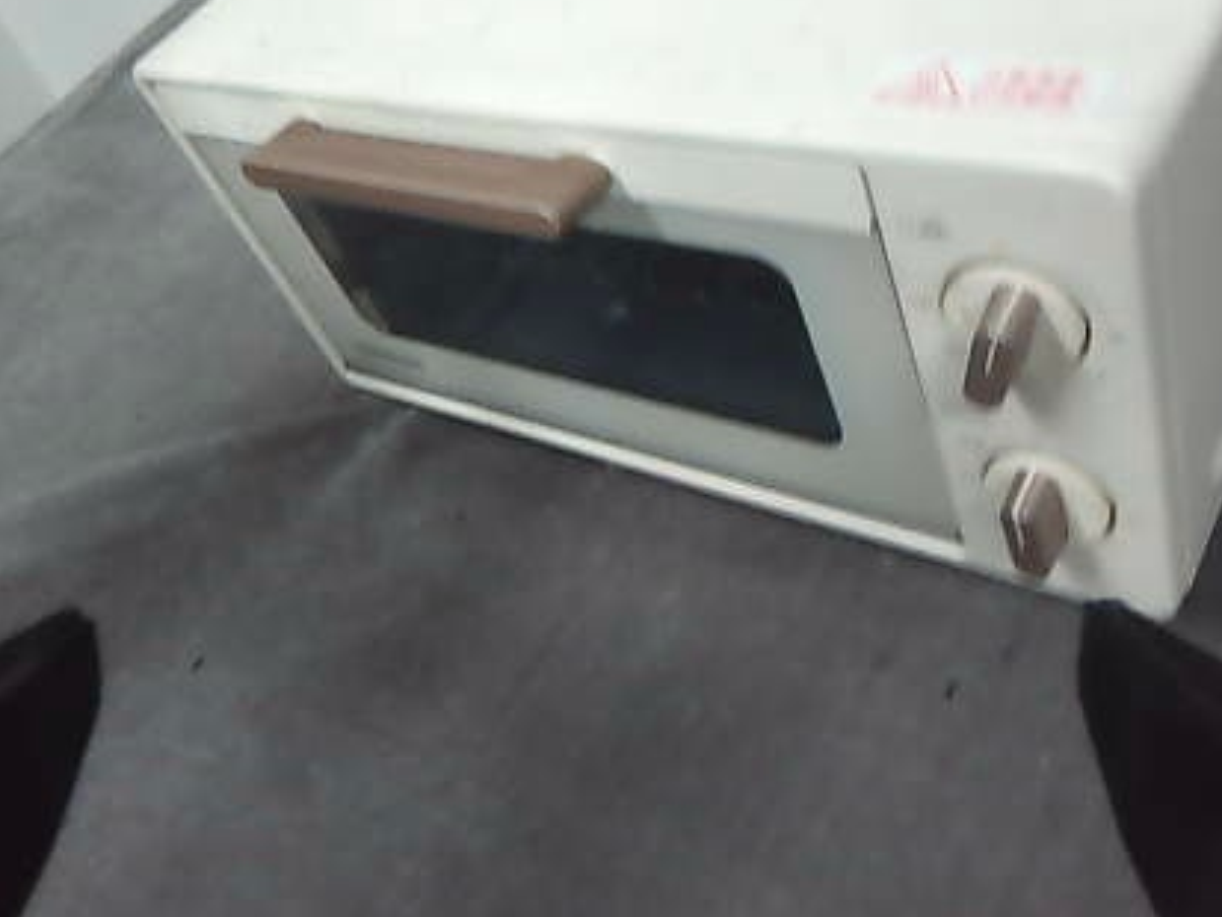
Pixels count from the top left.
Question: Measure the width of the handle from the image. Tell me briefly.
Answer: Measured across, the handle comes to 2.2 centimeters.

